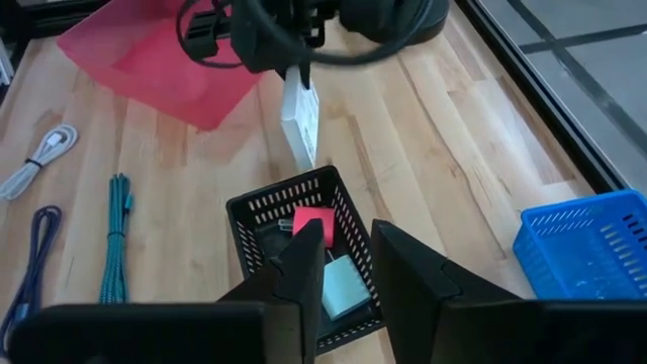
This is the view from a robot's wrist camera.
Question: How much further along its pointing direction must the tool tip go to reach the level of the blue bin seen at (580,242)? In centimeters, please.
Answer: 19.4 centimeters

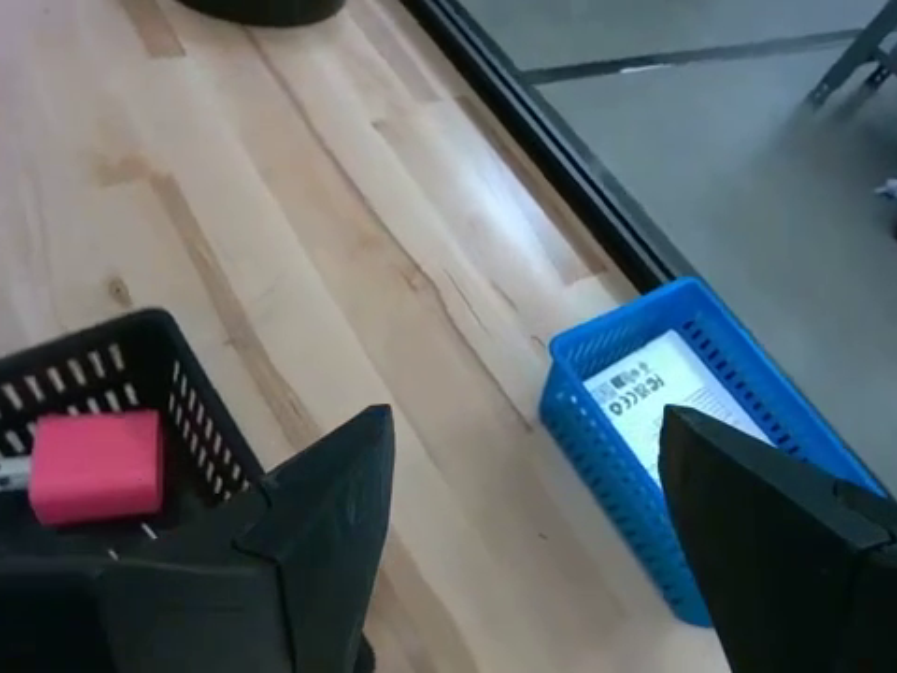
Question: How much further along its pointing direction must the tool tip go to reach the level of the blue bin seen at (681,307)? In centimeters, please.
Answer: 23.2 centimeters

